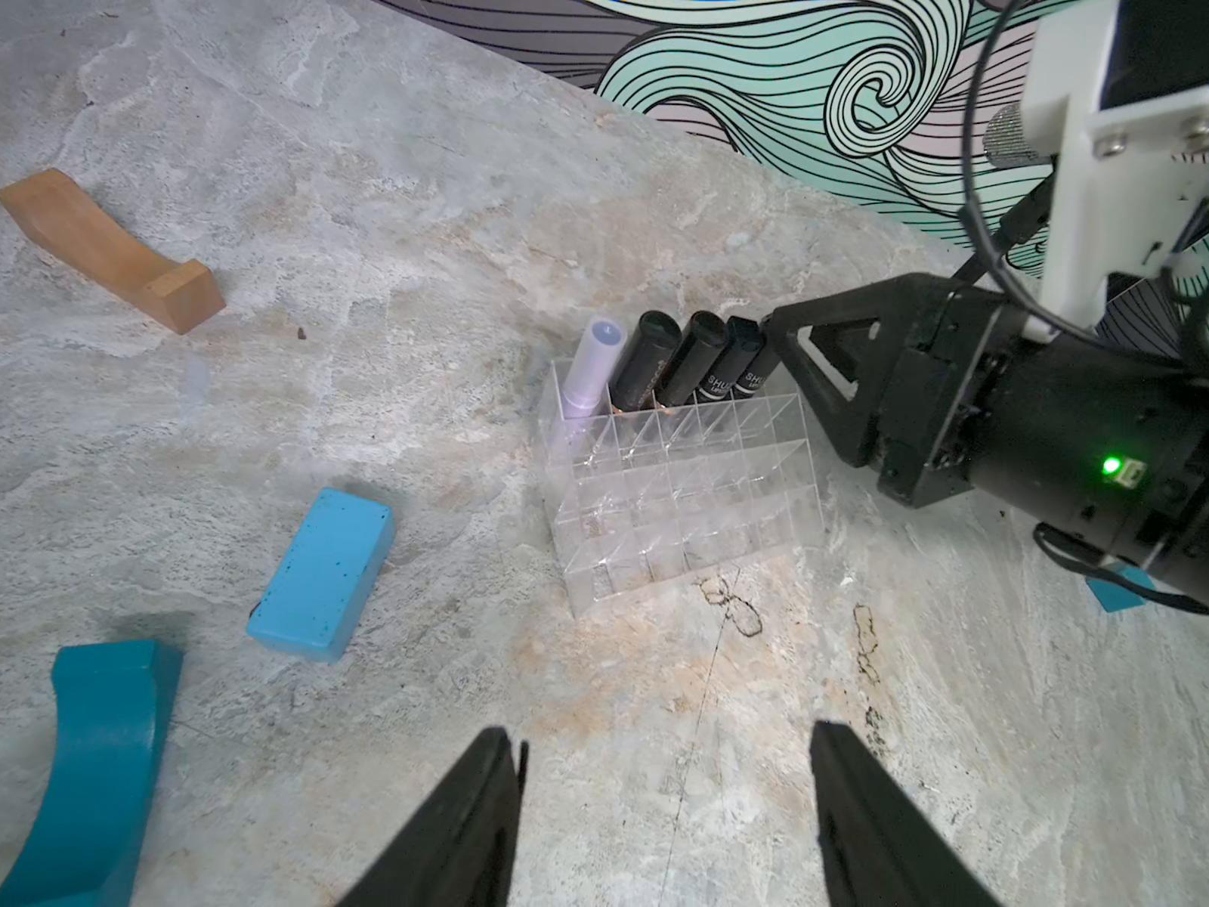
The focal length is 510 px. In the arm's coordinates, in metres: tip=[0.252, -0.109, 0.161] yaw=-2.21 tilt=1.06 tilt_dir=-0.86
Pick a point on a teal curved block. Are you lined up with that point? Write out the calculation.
Teal curved block: pixel (112, 682)
Going straight down, the gripper lands at: (530, 776)
Offset right in the picture ≈ -0.142 m
Offset up in the picture ≈ 0.023 m
Picture right, in the arm's axes = (cos(yaw), sin(yaw)) = (cos(-2.21), sin(-2.21)) = (-0.597, -0.803)
Picture up, in the arm's axes = (-sin(yaw), cos(yaw)) = (0.803, -0.597)
Move = offset right * picture right + offset up * picture up = -0.142 * (-0.597, -0.803) + 0.023 * (0.803, -0.597) = (0.103, 0.100) m
New position = tip + move = (0.252, -0.109) + (0.103, 0.100) = (0.355, -0.009) m
Length of the move = sqrt(0.103^2 + 0.100^2) = 0.144 m
Lined up (within 0.02 m)? 0.144 >= 0.02, so no
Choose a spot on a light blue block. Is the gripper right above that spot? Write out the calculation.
Light blue block: pixel (309, 609)
Going straight down, the gripper lands at: (530, 776)
Offset right in the picture ≈ -0.093 m
Offset up in the picture ≈ 0.048 m
Picture right, in the arm's axes = (cos(yaw), sin(yaw)) = (cos(-2.21), sin(-2.21)) = (-0.597, -0.803)
Picture up, in the arm's axes = (-sin(yaw), cos(yaw)) = (0.803, -0.597)
Move = offset right * picture right + offset up * picture up = -0.093 * (-0.597, -0.803) + 0.048 * (0.803, -0.597) = (0.094, 0.046) m
New position = tip + move = (0.252, -0.109) + (0.094, 0.046) = (0.346, -0.063) m
Length of the move = sqrt(0.094^2 + 0.046^2) = 0.105 m
Lined up (within 0.02 m)? 0.105 >= 0.02, so no
